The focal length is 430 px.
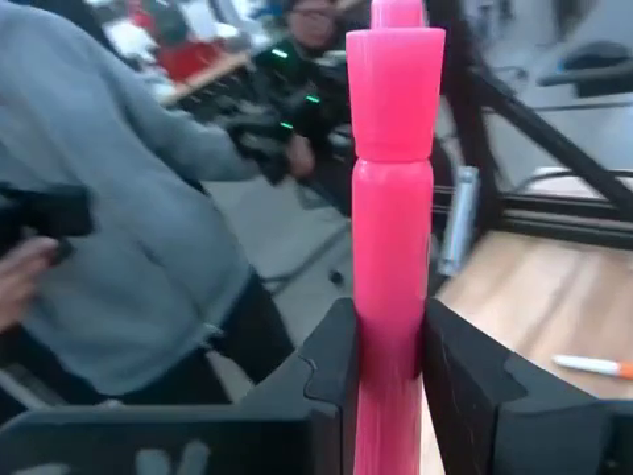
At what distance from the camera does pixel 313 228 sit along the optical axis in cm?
261.9

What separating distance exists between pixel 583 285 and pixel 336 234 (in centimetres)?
198.5

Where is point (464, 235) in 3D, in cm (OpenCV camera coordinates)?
(20.5, -0.3, 57.6)

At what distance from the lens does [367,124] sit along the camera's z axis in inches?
3.29

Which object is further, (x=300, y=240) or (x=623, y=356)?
(x=300, y=240)

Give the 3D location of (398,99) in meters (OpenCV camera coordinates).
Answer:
(0.016, -0.026, 0.079)

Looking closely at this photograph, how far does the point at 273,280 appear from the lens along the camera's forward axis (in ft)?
7.597

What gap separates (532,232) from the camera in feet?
1.863

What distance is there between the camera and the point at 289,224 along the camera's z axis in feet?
9.115

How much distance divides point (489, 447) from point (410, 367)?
3.5 cm

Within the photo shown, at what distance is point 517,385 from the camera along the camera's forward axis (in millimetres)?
61

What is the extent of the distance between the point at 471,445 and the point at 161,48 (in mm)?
3162

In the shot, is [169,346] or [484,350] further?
[169,346]

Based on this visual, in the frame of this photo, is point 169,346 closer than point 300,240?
Yes

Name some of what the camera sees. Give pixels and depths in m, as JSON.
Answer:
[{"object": "bright pink capped marker", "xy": [391, 198], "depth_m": 0.085}]

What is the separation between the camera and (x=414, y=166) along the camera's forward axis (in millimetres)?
84

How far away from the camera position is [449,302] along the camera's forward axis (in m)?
0.534

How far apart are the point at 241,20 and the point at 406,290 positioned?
3.564m
